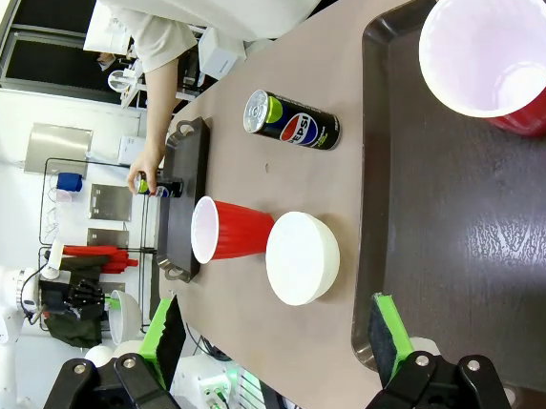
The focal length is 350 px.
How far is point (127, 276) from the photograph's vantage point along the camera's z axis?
4.382 metres

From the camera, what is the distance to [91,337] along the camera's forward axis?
12.622ft

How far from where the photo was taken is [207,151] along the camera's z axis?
783mm

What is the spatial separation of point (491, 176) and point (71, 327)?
15.546 feet

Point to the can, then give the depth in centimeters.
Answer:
(293, 122), 38.2 centimeters

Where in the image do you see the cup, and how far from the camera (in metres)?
[491, 51], 0.211 metres

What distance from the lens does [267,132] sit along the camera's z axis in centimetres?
38.3

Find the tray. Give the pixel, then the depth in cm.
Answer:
(476, 246), 26.3 cm

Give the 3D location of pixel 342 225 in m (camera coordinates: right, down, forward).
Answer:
(0.083, 0.025, 0.411)

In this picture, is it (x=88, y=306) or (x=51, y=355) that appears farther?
(x=51, y=355)

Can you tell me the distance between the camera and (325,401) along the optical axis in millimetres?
400

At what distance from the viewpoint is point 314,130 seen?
0.399 metres

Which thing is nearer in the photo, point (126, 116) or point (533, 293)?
point (533, 293)

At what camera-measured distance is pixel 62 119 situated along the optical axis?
13.597 ft

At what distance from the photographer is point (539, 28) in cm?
15.6

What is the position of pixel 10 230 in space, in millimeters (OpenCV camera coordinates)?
(-3489, 341, 3663)

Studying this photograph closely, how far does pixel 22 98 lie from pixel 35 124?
1.590 feet

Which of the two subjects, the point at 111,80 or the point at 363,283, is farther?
the point at 111,80

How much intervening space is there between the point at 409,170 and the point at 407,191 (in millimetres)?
22

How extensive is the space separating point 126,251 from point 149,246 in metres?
0.337
